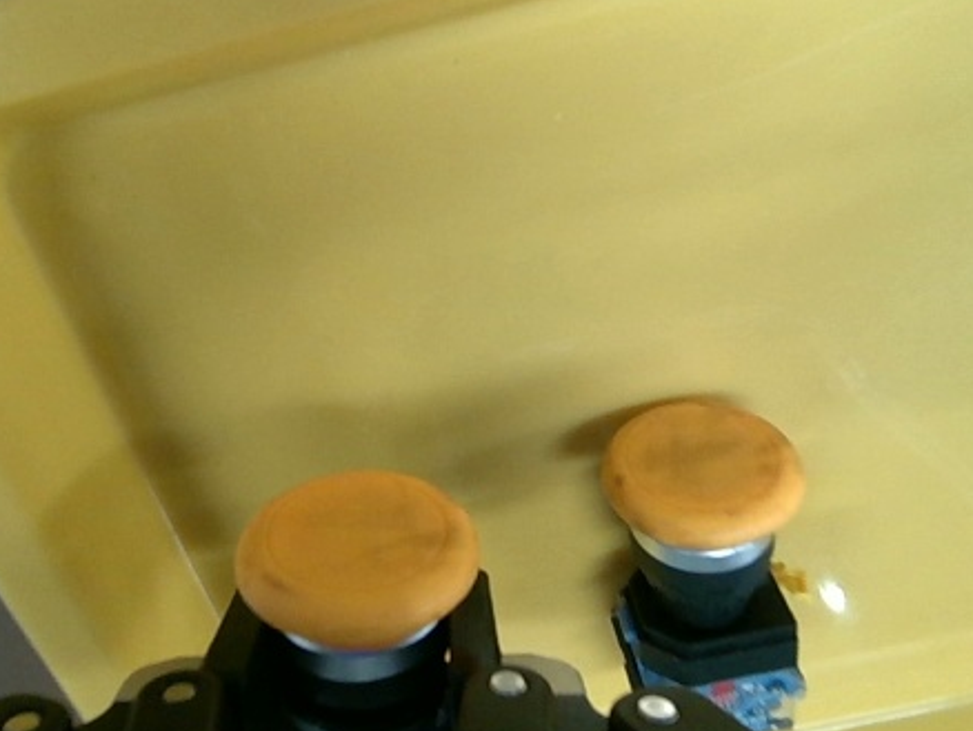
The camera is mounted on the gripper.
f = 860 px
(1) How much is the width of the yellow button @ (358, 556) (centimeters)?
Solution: About 3.7 centimeters
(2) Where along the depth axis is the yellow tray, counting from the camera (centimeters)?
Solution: About 15.7 centimeters
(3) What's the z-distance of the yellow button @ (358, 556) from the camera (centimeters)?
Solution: About 13.2 centimeters
